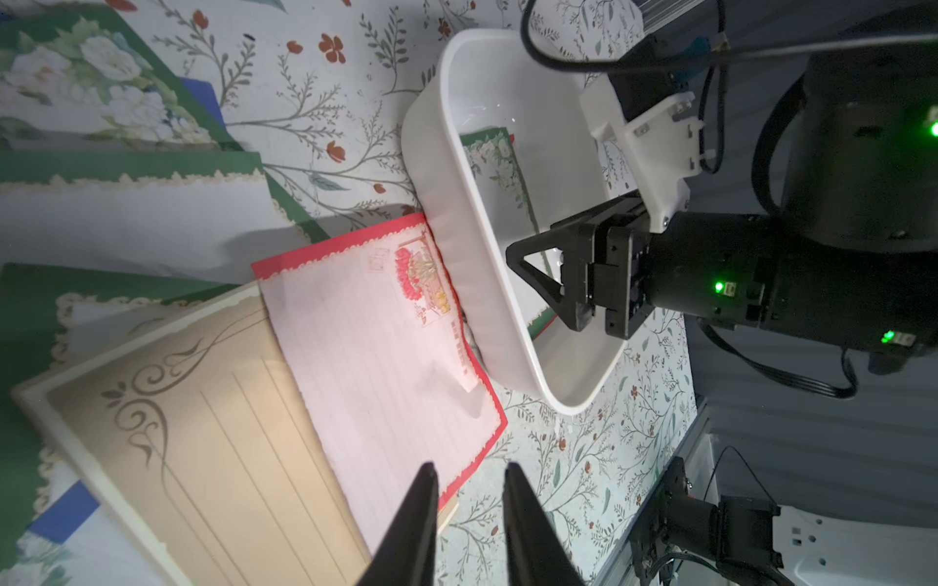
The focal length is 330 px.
For the tan sheet at 203,431, what's the left/right correction for the gripper?
Left 4.2 inches

How much farther forward along the tool axis is the red-bordered sheet at 375,345 than the fingertips?
3.7 inches

Is the tool tip left of the red-bordered sheet at 375,345?
No

